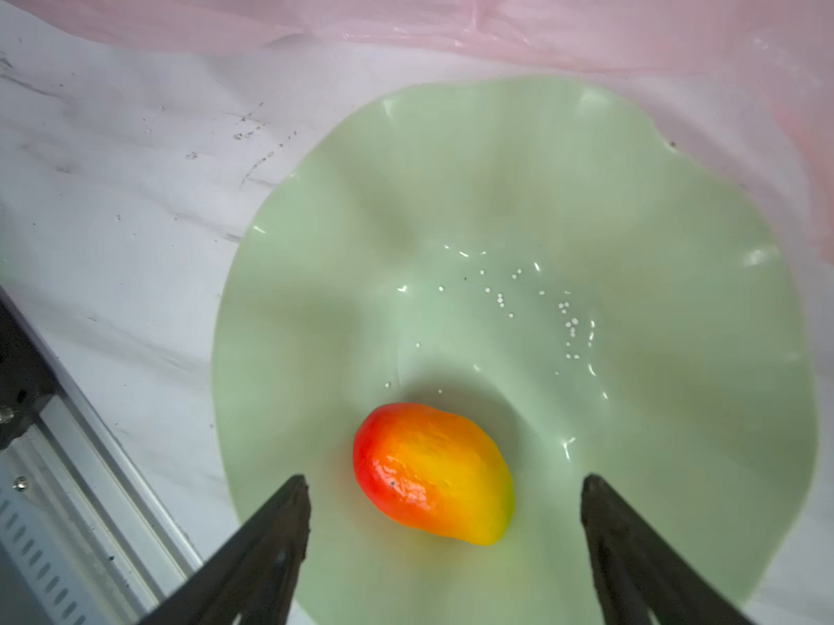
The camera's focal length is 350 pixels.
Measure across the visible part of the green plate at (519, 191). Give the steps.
Real span ≈ 21.7 cm
Edge pixels: (213, 375), (803, 332)
Span in the image = sqrt((803 - 213)^2 + (375 - 332)^2) = 592 px
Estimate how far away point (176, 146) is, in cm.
22.7
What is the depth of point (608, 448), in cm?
16.9
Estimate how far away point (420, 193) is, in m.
0.17
